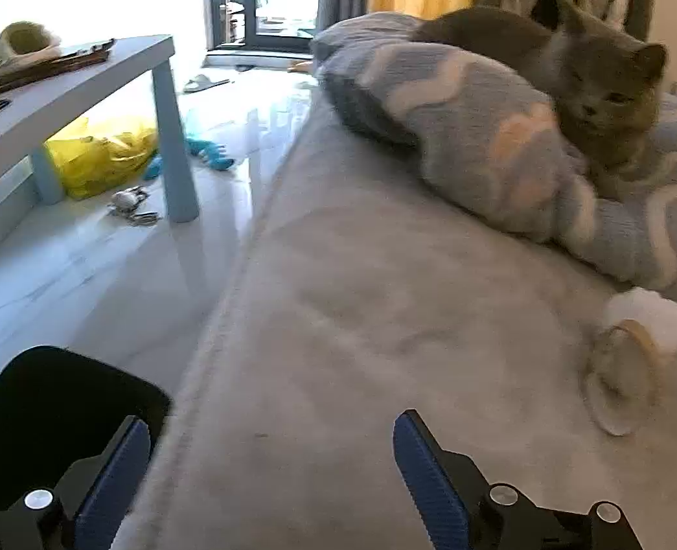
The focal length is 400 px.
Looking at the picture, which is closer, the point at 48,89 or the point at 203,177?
the point at 48,89

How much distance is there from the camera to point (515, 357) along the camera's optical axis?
0.185m

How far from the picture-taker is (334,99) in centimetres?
32.3

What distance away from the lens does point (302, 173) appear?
1.013 feet

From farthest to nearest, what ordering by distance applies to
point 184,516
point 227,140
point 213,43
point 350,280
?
point 213,43 → point 227,140 → point 350,280 → point 184,516

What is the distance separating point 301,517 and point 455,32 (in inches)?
18.06

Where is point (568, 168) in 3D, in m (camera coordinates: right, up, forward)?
(0.172, 0.080, 0.251)

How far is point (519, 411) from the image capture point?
0.162 meters

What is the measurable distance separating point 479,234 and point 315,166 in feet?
0.456

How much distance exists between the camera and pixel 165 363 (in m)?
0.636

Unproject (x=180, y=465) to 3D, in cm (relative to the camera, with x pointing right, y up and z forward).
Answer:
(-6.1, -7.5, 13.5)

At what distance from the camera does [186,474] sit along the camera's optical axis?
131 mm

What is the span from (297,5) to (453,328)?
2.299 m

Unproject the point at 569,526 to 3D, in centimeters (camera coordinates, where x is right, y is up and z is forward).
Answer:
(5.7, -5.5, 6.7)

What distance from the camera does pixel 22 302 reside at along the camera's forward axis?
0.676 meters

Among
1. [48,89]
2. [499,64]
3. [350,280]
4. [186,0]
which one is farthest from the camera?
[186,0]

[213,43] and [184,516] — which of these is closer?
[184,516]

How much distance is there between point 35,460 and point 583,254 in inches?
18.70

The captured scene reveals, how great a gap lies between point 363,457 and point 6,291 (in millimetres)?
950

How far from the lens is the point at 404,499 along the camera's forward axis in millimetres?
125

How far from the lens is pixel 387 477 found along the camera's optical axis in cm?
13.1

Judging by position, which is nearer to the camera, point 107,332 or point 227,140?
point 107,332

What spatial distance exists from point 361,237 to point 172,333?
1.860 feet
